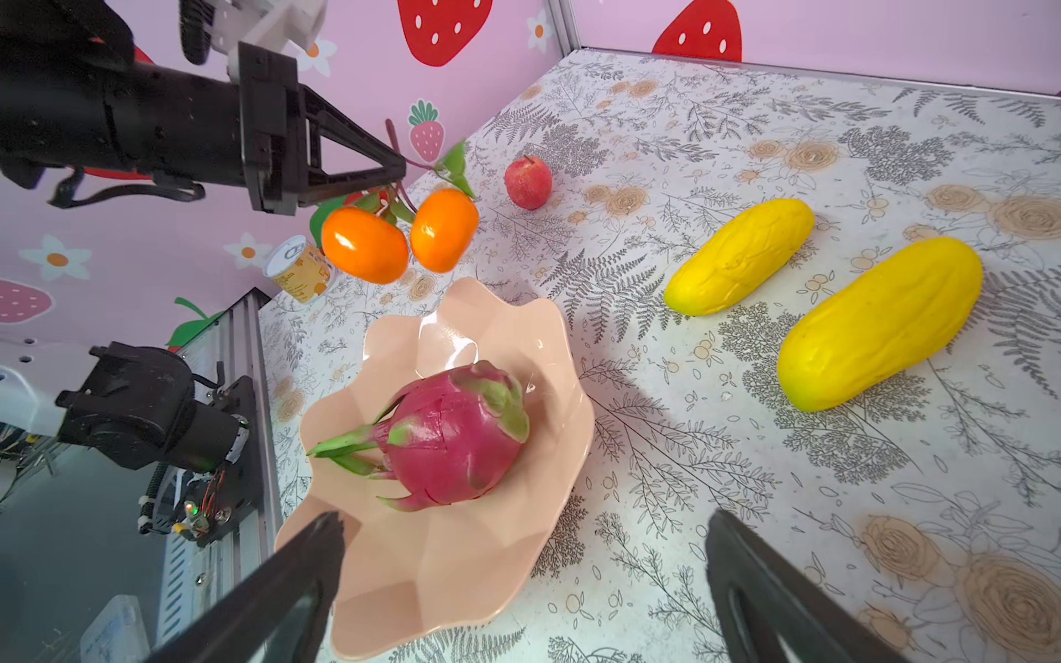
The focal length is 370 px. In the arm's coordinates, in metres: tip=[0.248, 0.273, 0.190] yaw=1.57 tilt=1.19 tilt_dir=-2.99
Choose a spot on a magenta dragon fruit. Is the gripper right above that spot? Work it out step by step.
Magenta dragon fruit: pixel (451, 438)
Going straight down, the gripper lands at: (625, 601)
Gap right in the image ≈ -0.083 m
Gap up in the image ≈ 0.075 m
Image right, in the arm's axes = (cos(yaw), sin(yaw)) = (cos(1.57), sin(1.57)) = (0.001, 1.000)
Image up, in the arm's axes = (-sin(yaw), cos(yaw)) = (-1.000, 0.001)
Move = gap right × image right + gap up × image up = -0.083 × (0.001, 1.000) + 0.075 × (-1.000, 0.001) = (-0.075, -0.083) m
New position = tip + move = (0.248, 0.273) + (-0.075, -0.083) = (0.173, 0.190) m
Length of the move = √((-0.075)² + (-0.083)²) = 0.112 m
Lined up (within 0.02 m)? 0.112 ≥ 0.02, so no
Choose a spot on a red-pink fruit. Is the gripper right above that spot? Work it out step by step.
Red-pink fruit: pixel (528, 175)
Going straight down, the gripper lands at: (625, 601)
Gap right in the image ≈ -0.035 m
Gap up in the image ≈ 0.377 m
Image right, in the arm's axes = (cos(yaw), sin(yaw)) = (cos(1.57), sin(1.57)) = (0.001, 1.000)
Image up, in the arm's axes = (-sin(yaw), cos(yaw)) = (-1.000, 0.001)
Move = gap right × image right + gap up × image up = -0.035 × (0.001, 1.000) + 0.377 × (-1.000, 0.001) = (-0.377, -0.035) m
New position = tip + move = (0.248, 0.273) + (-0.377, -0.035) = (-0.129, 0.238) m
Length of the move = √((-0.377)² + (-0.035)²) = 0.379 m
Lined up (within 0.02 m)? 0.379 ≥ 0.02, so no
